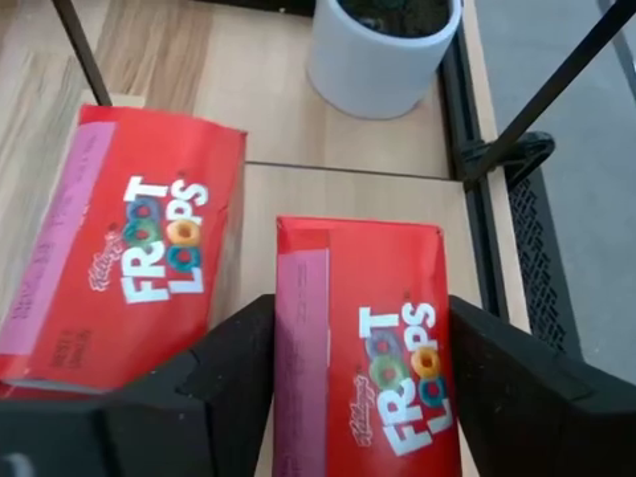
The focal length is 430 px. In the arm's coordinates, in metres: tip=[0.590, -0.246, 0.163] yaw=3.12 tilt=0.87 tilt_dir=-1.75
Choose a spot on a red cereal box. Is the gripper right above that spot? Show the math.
Red cereal box: at (375, 358)
Spot straight below the gripper: (358, 313)
Gap right in the picture ≈ -0.002 m
Gap up in the picture ≈ -0.014 m
Picture right, in the arm's axes = (cos(yaw), sin(yaw)) = (cos(3.12), sin(3.12)) = (-1.000, 0.022)
Picture up, in the arm's axes = (-sin(yaw), cos(yaw)) = (-0.022, -1.000)
Move = gap right × picture right + gap up × picture up = -0.002 × (-1.000, 0.022) + (-0.014) × (-0.022, -1.000) = (0.002, 0.014) m
Goal = tip + move = (0.590, -0.246) + (0.002, 0.014) = (0.592, -0.232) m
Distance to move = √(0.002² + 0.014²) = 0.014 m
Lined up (within 0.02 m)? 0.014 < 0.02, so yes
